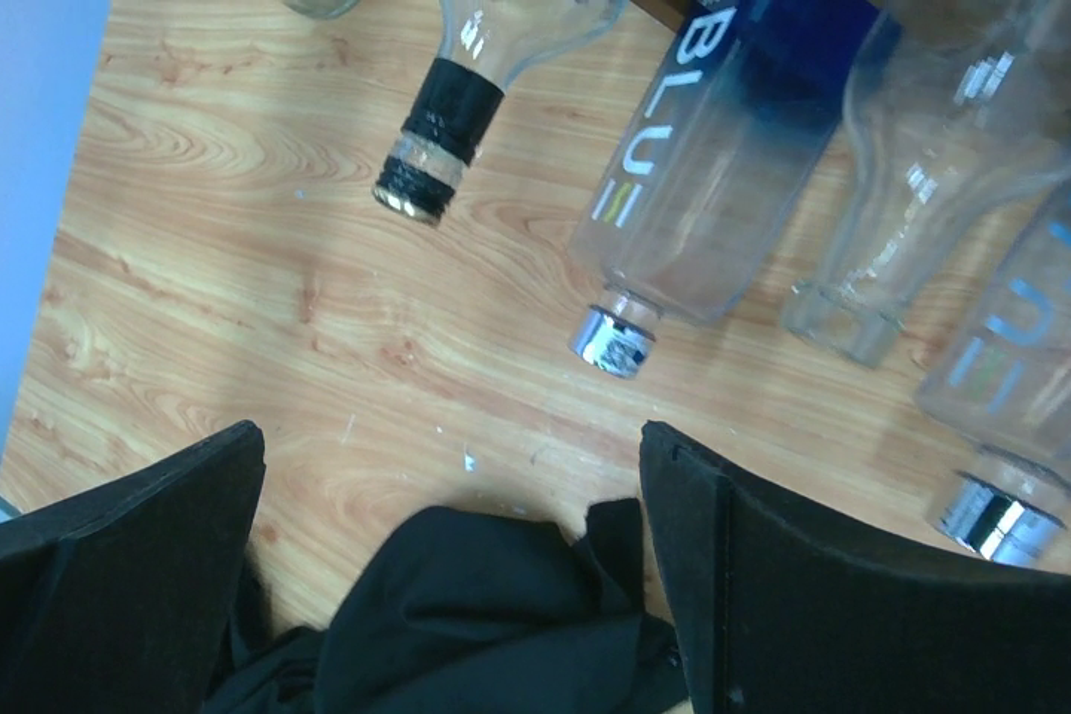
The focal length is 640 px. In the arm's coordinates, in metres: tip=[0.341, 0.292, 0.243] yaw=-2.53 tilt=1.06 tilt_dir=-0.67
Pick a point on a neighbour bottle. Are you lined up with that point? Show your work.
Neighbour bottle: at (1018, 383)
Where the gripper would land if it went straight down: (650, 434)
Gap right in the picture ≈ 0.142 m
Gap up in the picture ≈ 0.018 m
Picture right, in the arm's axes = (cos(yaw), sin(yaw)) = (cos(-2.53), sin(-2.53)) = (-0.819, -0.574)
Picture up, in the arm's axes = (-sin(yaw), cos(yaw)) = (0.574, -0.819)
Move = gap right × picture right + gap up × picture up = 0.142 × (-0.819, -0.574) + 0.018 × (0.574, -0.819) = (-0.106, -0.096) m
Goal = tip + move = (0.341, 0.292) + (-0.106, -0.096) = (0.235, 0.196) m
Distance to move = √((-0.106)² + (-0.096)²) = 0.143 m
Lined up (within 0.02 m)? 0.143 ≥ 0.02, so no
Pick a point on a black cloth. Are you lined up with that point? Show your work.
Black cloth: at (493, 624)
Where the gripper would land if it went straight down: (650, 434)
Gap right in the picture ≈ -0.077 m
Gap up in the picture ≈ -0.100 m
Picture right, in the arm's axes = (cos(yaw), sin(yaw)) = (cos(-2.53), sin(-2.53)) = (-0.819, -0.574)
Picture up, in the arm's axes = (-sin(yaw), cos(yaw)) = (0.574, -0.819)
Move = gap right × picture right + gap up × picture up = -0.077 × (-0.819, -0.574) + (-0.100) × (0.574, -0.819) = (0.006, 0.126) m
Goal = tip + move = (0.341, 0.292) + (0.006, 0.126) = (0.347, 0.418) m
Distance to move = √(0.006² + 0.126²) = 0.126 m
Lined up (within 0.02 m)? 0.126 ≥ 0.02, so no
